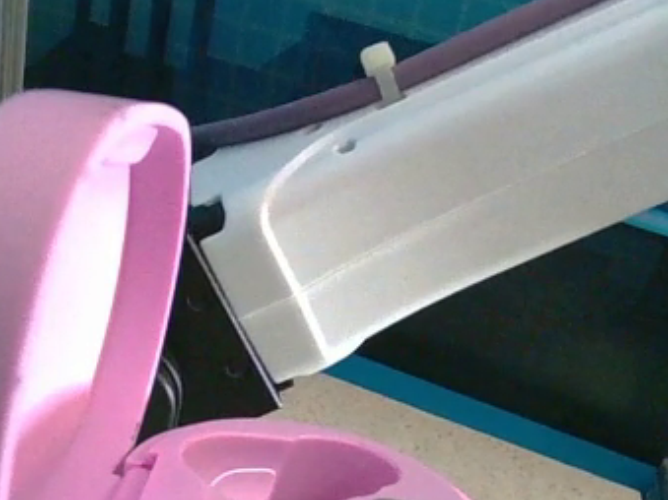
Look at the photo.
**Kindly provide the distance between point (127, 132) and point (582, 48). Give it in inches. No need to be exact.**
approx. 6 inches

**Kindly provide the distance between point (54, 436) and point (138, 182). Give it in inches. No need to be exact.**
approx. 1 inch

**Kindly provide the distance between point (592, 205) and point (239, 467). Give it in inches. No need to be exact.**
approx. 6 inches

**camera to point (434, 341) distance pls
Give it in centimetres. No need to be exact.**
approx. 73 centimetres

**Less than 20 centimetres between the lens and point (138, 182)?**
yes

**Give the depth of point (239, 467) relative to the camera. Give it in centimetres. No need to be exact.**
approx. 9 centimetres

